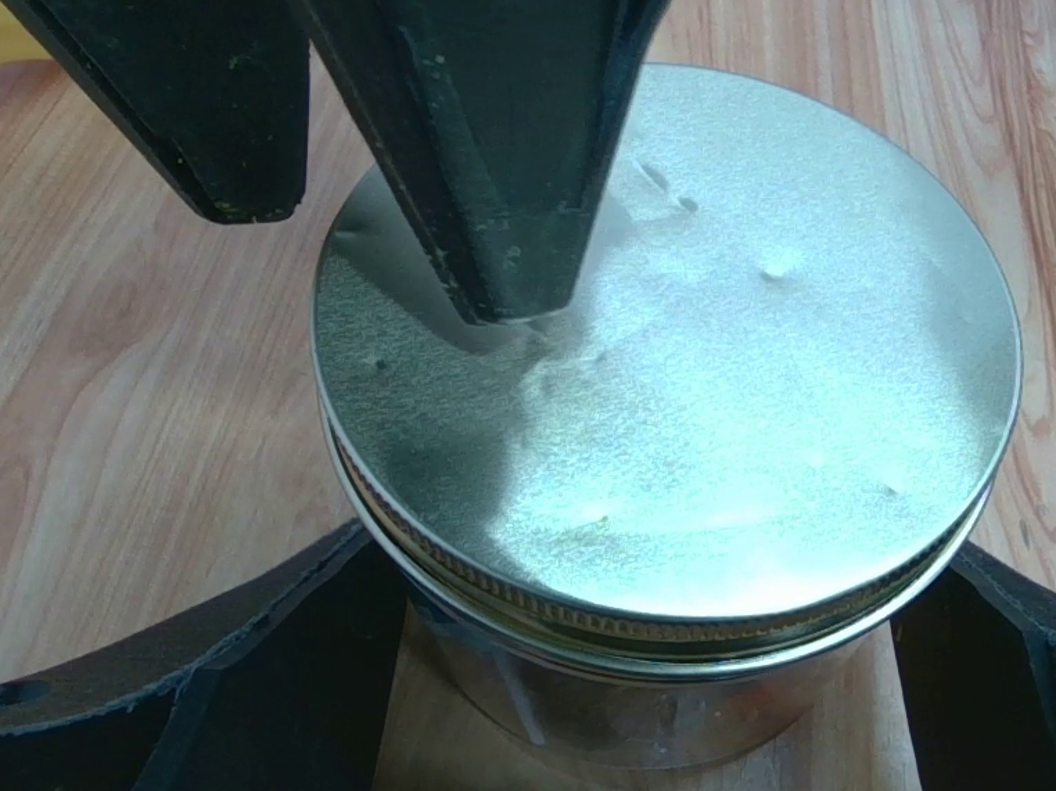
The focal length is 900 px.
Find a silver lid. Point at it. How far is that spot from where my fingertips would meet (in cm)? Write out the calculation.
Where the fingertips would meet: pixel (650, 539), depth ≈ 14.9 cm
Silver lid: pixel (735, 395), depth ≈ 9.6 cm
Ahead = object depth - fingertip depth = 9.6 - 14.9 = -5.3 cm
Right of the fingertips ≈ 0.9 cm
Down from the fingertips ≈ -2.2 cm
Distance = sqrt(ahead^2 + right^2 + down^2) = sqrt((-5.3)^2 + 0.9^2 + (-2.2)^2) = 5.8 cm
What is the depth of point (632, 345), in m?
0.10
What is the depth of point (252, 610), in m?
0.10
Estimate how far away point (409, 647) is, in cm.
14.8
